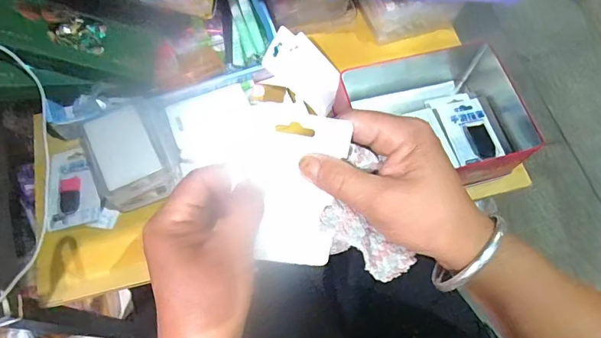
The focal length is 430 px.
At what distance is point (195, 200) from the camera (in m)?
0.253

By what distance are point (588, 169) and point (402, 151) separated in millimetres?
1128

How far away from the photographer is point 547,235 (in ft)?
3.611

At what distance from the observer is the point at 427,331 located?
0.382 meters

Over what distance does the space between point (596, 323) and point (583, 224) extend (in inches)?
39.04

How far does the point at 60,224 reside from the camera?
49.1 cm

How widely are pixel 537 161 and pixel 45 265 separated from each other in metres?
1.123

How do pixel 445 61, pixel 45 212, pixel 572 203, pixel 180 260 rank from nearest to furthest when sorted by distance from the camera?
pixel 180 260 → pixel 45 212 → pixel 445 61 → pixel 572 203

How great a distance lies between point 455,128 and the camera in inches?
20.90

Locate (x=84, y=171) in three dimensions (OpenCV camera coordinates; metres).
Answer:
(-0.256, 0.003, 0.506)

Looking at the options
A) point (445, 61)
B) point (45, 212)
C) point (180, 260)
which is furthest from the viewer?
point (445, 61)

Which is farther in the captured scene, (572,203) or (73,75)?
(572,203)

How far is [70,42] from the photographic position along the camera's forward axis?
0.494 m

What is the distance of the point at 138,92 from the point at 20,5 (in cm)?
15.0

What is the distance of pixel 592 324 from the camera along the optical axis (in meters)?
0.260

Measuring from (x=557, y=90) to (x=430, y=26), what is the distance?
2.637 feet

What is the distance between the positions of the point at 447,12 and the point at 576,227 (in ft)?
2.594

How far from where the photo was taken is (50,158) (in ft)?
1.706

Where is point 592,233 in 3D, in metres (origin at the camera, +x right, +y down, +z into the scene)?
(0.740, 0.164, 1.084)

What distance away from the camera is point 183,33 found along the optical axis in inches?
22.40

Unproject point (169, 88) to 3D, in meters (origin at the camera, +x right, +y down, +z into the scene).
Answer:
(-0.170, -0.104, 0.554)

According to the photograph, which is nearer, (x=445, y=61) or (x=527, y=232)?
(x=445, y=61)

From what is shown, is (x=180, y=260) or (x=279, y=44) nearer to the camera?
(x=180, y=260)
